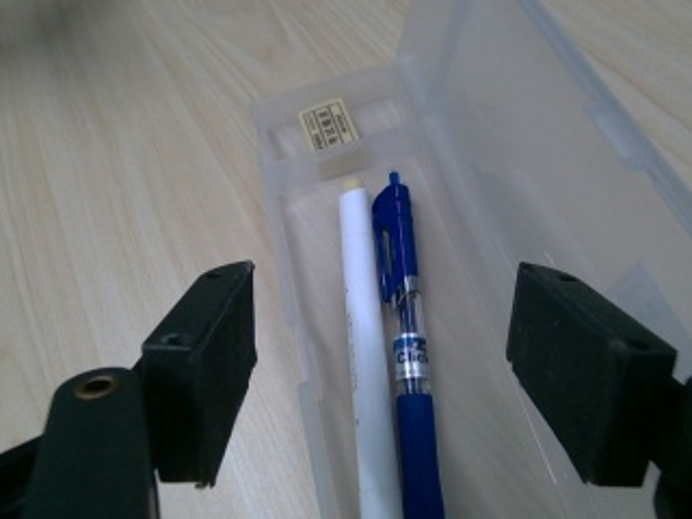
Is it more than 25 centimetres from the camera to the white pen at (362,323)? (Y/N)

N

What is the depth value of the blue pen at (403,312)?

16.8 centimetres

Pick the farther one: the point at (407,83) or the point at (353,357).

The point at (407,83)

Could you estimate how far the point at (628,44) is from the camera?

23.0 centimetres

